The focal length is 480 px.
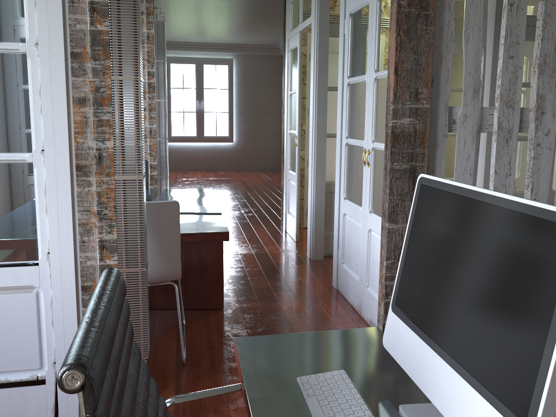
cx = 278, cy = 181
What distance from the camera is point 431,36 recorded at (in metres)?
2.07

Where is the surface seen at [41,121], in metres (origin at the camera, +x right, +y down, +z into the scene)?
(-0.95, -0.24, 1.92)

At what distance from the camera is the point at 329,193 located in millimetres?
4590

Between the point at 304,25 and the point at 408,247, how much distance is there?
3860 mm

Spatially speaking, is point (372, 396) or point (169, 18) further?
point (169, 18)

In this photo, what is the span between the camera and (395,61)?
2050mm

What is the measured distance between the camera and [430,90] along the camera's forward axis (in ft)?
6.89

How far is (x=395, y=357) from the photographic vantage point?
1.08m

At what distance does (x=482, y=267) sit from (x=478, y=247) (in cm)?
4

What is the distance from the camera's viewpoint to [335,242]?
3.75 metres

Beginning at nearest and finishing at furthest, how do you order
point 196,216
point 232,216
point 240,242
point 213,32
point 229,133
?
point 196,216, point 240,242, point 232,216, point 213,32, point 229,133

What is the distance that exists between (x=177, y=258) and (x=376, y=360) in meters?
1.51

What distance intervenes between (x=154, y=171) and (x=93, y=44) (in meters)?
3.24

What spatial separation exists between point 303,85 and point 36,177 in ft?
13.1

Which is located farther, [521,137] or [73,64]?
[521,137]

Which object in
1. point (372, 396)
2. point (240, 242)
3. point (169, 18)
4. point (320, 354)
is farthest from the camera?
point (169, 18)

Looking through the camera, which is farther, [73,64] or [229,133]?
[229,133]

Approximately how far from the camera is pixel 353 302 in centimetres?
341

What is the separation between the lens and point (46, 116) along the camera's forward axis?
191 centimetres

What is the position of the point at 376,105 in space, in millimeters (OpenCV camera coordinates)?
(612, -475, 2983)

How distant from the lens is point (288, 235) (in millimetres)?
5429

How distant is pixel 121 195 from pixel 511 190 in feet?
5.87

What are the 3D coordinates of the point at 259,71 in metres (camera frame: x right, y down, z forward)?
(-0.45, -2.65, 11.63)
